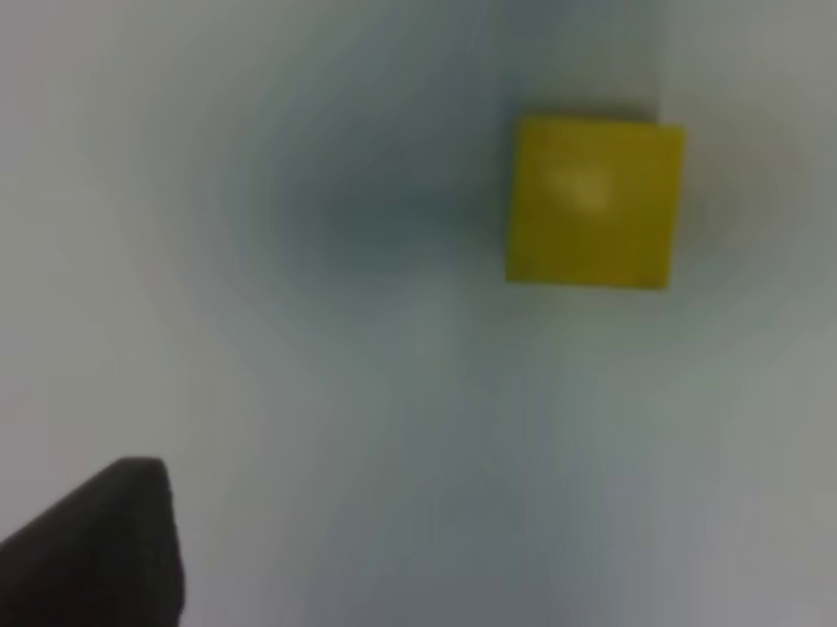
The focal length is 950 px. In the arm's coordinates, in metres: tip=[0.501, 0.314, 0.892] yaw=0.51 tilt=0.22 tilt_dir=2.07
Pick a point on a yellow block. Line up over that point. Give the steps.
Yellow block: pixel (597, 183)
Going straight down, the gripper lands at: (521, 266)
Error right in the image ≈ 0.017 m
Error up in the image ≈ 0.028 m
Image right, in the arm's axes = (cos(yaw), sin(yaw)) = (cos(0.51), sin(0.51)) = (0.873, 0.488)
Image up, in the arm's axes = (-sin(yaw), cos(yaw)) = (-0.488, 0.873)
Move = error right · image right + error up · image up = 0.017 · (0.873, 0.488) + 0.028 · (-0.488, 0.873) = (0.001, 0.033) m
Goal = tip + move = (0.501, 0.314) + (0.001, 0.033) = (0.502, 0.347) m
Distance to move = √(0.001² + 0.033²) = 0.033 m
Lined up already (within 0.02 m)? 0.033 ≥ 0.02, so no
